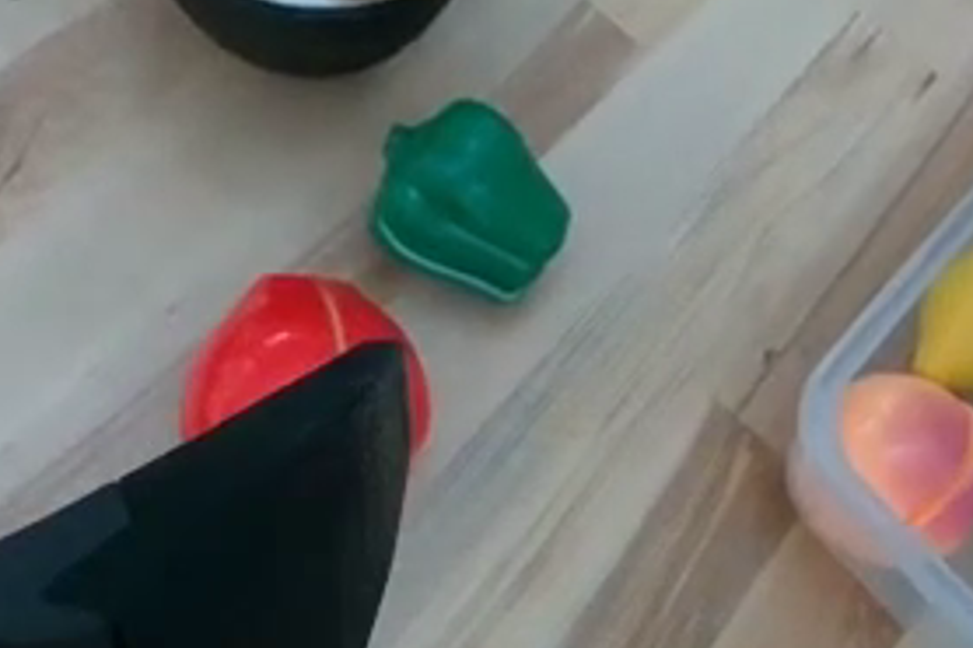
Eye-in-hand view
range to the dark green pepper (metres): 0.310
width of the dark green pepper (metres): 0.055
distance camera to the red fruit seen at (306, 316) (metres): 0.278
